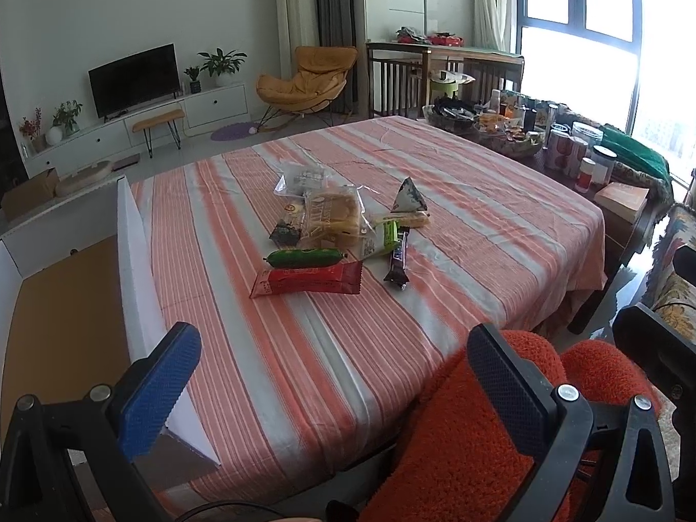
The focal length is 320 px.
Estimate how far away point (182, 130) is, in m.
2.54
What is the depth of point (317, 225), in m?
0.40
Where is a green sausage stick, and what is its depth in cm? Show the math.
Pixel: (289, 259)
Edges: (265, 259), (343, 257)
Span in the image = sqrt((343 - 265)^2 + (259 - 257)^2) = 78 px
Actual span ≈ 10.0 cm
Distance = focal length * actual span / span in the image = 320 * 10.0 / 78 = 41.0 cm
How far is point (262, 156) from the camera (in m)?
0.72
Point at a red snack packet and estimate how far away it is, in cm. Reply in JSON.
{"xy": [343, 278], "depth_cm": 33.5}
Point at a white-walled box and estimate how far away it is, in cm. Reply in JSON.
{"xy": [65, 308], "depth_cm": 33.2}
